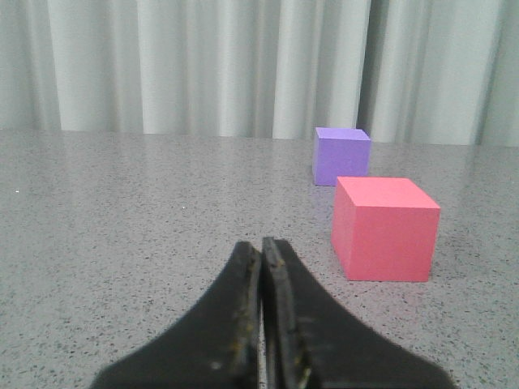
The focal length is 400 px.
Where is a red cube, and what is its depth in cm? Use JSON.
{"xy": [386, 219], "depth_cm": 27.5}
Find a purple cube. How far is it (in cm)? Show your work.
Position in the image: (341, 149)
Opposite edges: (314, 156), (368, 158)
Apparent size = sqrt((368 - 314)**2 + (158 - 156)**2) = 54 px
Real size ~ 6.3 cm
Distance from the camera = focal length * real size / apparent size = 400 * 6.3 / 54 = 46.7 cm
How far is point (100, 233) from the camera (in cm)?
34.5
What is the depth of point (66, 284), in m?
0.276
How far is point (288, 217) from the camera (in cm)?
38.9
